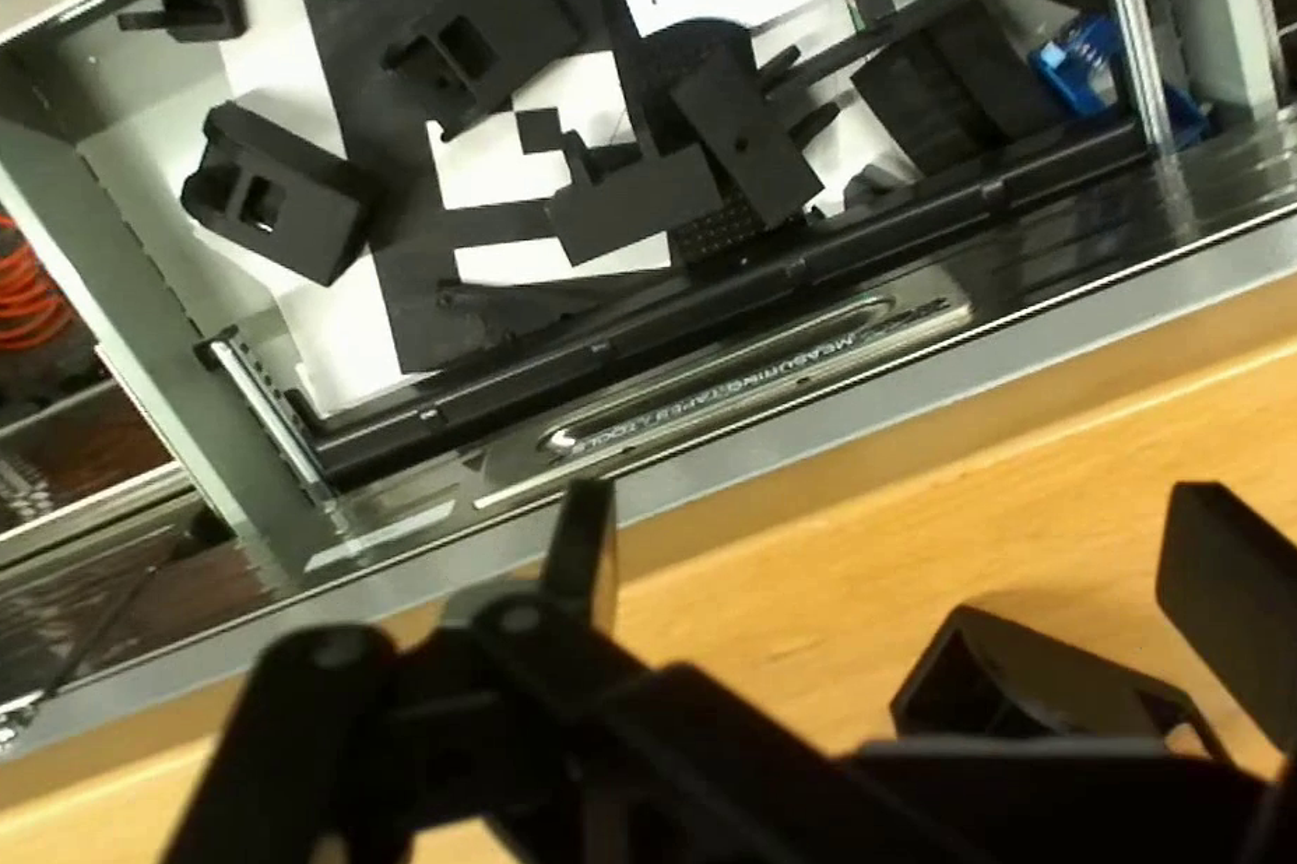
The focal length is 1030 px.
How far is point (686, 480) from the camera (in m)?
0.342
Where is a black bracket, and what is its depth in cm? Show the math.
Position in the image: (276, 195)
Edges: (202, 157), (364, 237)
Span in pixels = √((364 − 202)² + (237 − 157)²) = 181 px
Real span ≈ 8.4 cm
Distance from the camera = focal length × real span ÷ span in pixels = 1030 × 8.4 ÷ 181 = 47.8 cm
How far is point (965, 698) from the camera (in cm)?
29.5
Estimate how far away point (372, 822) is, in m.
0.105
